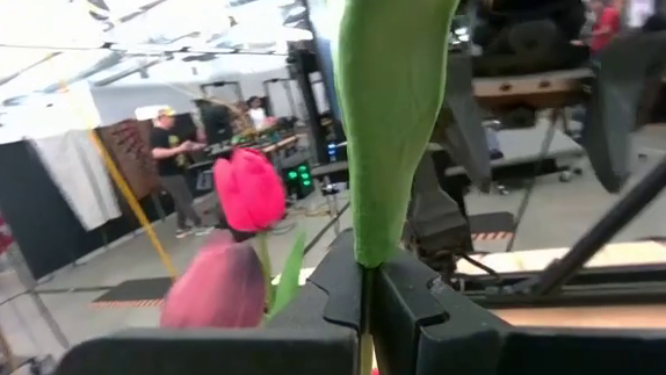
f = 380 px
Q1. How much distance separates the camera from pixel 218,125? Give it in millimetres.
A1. 4578 mm

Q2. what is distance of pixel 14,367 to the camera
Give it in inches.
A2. 94.7 in

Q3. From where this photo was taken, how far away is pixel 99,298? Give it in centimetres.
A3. 362.9 cm

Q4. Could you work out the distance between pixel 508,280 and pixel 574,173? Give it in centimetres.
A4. 358.6 cm

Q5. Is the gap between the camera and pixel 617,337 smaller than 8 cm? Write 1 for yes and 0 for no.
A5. 1

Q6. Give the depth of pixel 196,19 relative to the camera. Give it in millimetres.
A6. 4477 mm

